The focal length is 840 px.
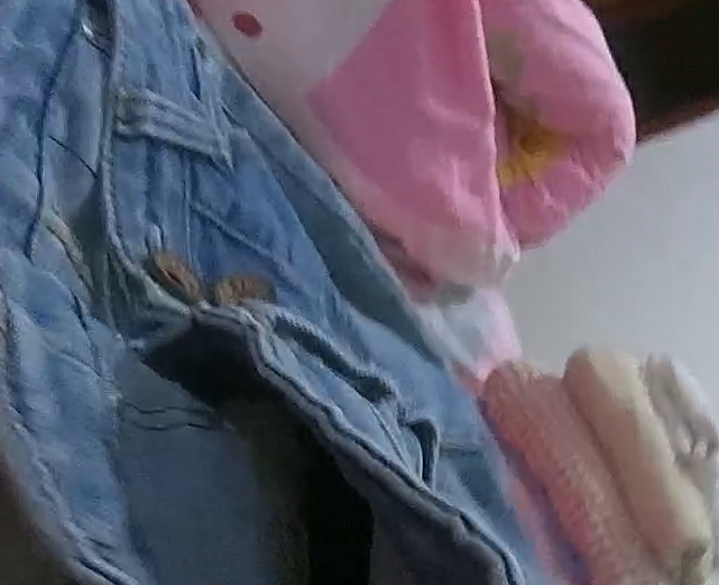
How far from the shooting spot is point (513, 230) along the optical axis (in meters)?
0.860

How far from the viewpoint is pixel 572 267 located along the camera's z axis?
7.178 ft

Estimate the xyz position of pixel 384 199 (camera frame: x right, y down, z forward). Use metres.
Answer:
(0.020, -0.076, 0.679)

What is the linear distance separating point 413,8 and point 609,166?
363mm

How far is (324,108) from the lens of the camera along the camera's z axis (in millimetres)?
606

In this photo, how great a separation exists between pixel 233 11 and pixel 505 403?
1.511ft

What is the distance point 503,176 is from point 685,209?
1495mm

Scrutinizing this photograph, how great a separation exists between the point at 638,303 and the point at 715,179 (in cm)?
47.6

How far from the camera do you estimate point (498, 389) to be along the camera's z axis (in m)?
0.825

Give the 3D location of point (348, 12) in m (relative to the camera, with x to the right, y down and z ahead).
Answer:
(-0.010, -0.193, 0.552)

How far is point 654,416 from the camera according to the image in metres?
0.716

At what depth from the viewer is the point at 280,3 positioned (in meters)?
0.541

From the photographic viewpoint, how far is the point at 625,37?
2.790 m

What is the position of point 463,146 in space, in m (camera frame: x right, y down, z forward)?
(0.081, -0.117, 0.652)

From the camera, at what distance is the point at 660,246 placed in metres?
2.092

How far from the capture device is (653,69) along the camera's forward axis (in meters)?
2.593
